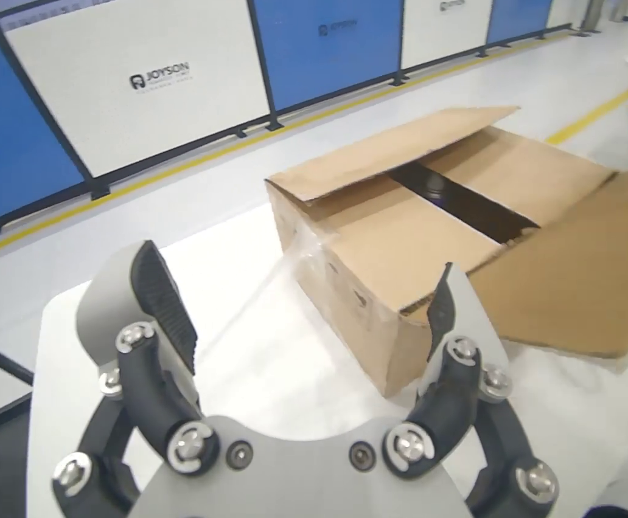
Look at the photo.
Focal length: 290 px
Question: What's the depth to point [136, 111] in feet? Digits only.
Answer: 6.2

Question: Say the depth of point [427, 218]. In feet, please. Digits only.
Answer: 0.9

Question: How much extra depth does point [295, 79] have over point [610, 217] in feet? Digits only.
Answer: 7.2

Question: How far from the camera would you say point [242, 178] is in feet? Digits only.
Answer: 6.6

